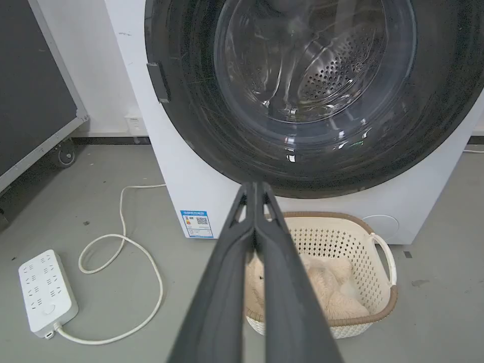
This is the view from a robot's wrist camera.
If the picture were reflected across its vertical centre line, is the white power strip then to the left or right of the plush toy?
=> right
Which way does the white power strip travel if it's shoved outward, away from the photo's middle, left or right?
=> left
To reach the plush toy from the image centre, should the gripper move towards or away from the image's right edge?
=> towards
